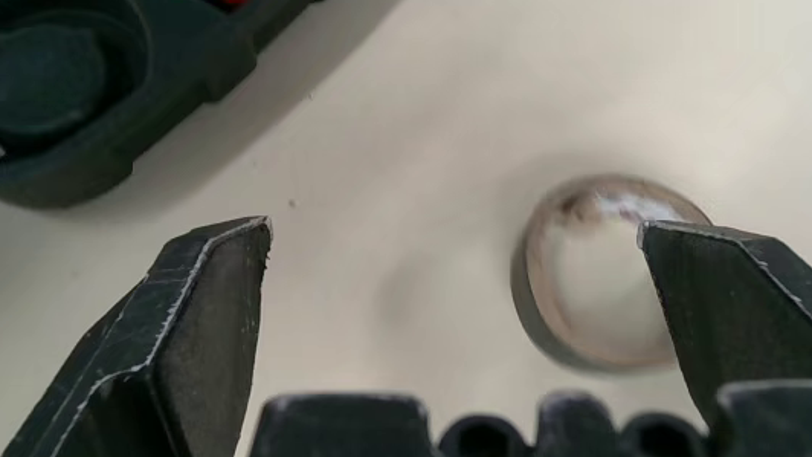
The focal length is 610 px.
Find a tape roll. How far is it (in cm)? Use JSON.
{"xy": [594, 271], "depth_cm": 15.3}
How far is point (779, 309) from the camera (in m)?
0.069
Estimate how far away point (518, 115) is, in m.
0.174
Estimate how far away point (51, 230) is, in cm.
15.5
